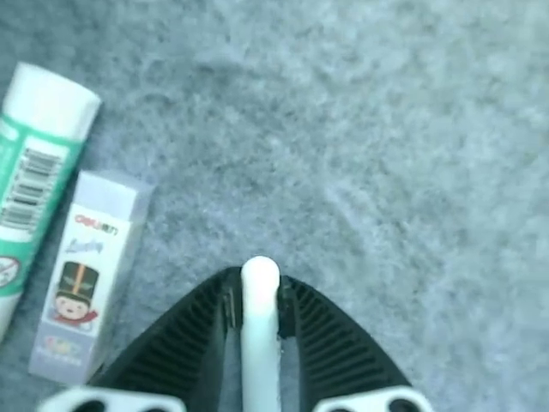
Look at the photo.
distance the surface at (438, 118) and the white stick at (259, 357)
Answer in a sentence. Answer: The real-world distance between the surface at (438, 118) and the white stick at (259, 357) is approximately 87 mm.
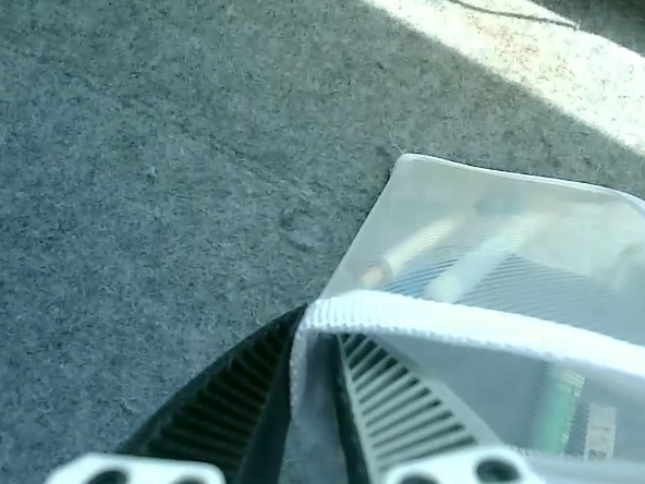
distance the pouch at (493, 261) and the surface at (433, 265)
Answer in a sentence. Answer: The real-world distance between the pouch at (493, 261) and the surface at (433, 265) is approximately 33 mm.
